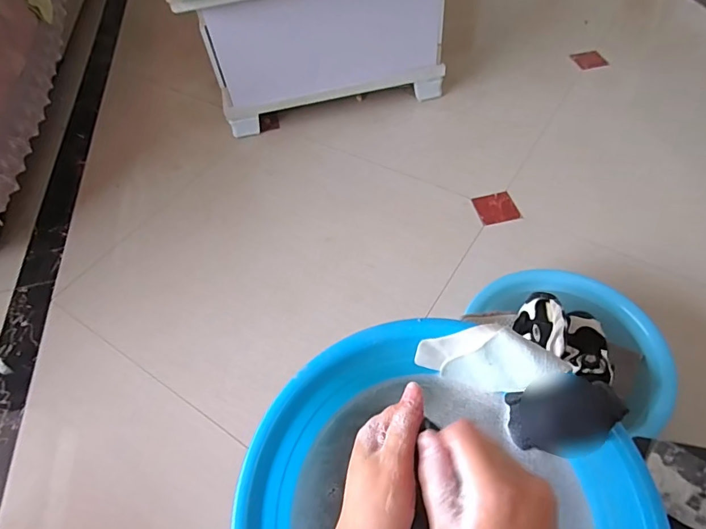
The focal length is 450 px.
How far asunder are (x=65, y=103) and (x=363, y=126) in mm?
1006

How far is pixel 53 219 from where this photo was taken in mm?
1240

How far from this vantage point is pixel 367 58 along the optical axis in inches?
51.09

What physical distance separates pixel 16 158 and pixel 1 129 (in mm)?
77

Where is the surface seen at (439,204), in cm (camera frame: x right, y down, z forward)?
(22.5, -15.8, 117.2)

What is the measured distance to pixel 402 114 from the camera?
54.59 inches

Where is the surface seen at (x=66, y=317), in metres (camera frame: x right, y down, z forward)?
(-0.663, 0.121, 1.037)

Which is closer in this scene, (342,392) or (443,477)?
(443,477)

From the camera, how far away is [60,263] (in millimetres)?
1159

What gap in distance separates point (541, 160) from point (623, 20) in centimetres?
76.3

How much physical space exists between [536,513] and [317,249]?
88.4 centimetres

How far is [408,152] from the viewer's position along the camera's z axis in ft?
4.292

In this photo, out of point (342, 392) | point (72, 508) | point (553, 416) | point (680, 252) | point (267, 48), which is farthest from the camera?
point (267, 48)

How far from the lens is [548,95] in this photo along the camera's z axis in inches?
53.89

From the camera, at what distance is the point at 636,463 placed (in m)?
0.399

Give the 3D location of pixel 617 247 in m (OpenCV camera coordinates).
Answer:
(0.605, -0.038, 1.026)

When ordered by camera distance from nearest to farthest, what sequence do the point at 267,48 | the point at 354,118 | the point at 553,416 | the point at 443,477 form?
the point at 443,477
the point at 553,416
the point at 267,48
the point at 354,118

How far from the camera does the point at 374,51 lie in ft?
4.215

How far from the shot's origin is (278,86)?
1309 mm

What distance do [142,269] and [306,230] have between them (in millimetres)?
409

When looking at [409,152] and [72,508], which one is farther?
[409,152]

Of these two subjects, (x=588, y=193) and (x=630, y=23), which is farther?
(x=630, y=23)

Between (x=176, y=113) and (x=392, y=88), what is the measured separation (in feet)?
2.474
